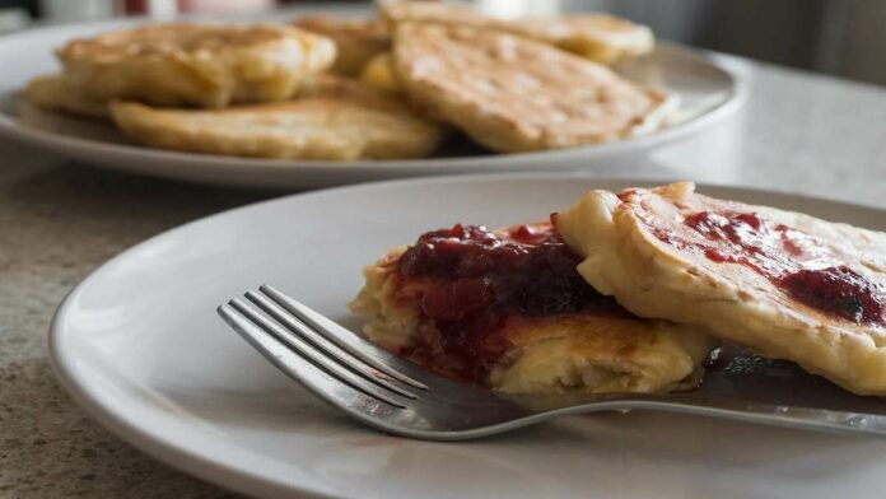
Input: Give me a length estimate for the golden brown pancake at column 289, row 125. I need it in millimetres.
Output: The longest side of the golden brown pancake at column 289, row 125 is approximately 99 millimeters.
Input: What's the depth to the pancake with jam topping at column 520, row 316 (millimetres)?
Output: The image puts the pancake with jam topping at column 520, row 316 at a depth of 371 millimeters.
Input: In this picture, how far from the camera is the golden brown pancake at column 289, row 125 (millimetres)?
Output: Relative to the camera, the golden brown pancake at column 289, row 125 sits at a depth of 559 millimeters.
Input: Between the golden brown pancake at column 289, row 125 and the fork tine at column 294, row 363, what's the distance (millimetres)?
Output: A string stretched from the golden brown pancake at column 289, row 125 to the fork tine at column 294, row 363 would measure 212 millimeters.
